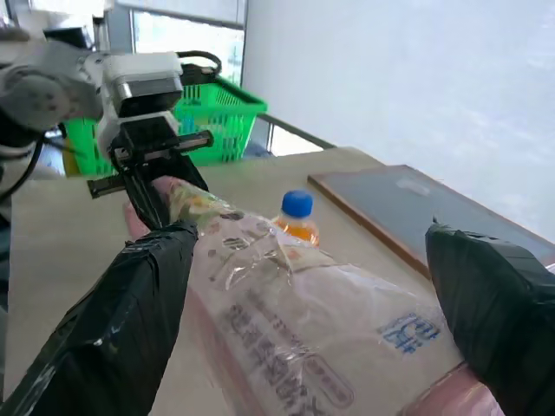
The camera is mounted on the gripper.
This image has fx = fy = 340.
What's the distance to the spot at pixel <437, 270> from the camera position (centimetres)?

Depth: 9.0 cm.

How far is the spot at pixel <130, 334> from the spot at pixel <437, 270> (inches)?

It comes to 2.9 in.

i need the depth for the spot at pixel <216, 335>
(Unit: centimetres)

Somewhere near 11.4 cm.

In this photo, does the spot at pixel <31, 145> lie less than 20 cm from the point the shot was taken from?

no

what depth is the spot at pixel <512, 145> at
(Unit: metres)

0.689 m.

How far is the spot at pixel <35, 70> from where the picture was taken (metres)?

Depth: 0.269 m.

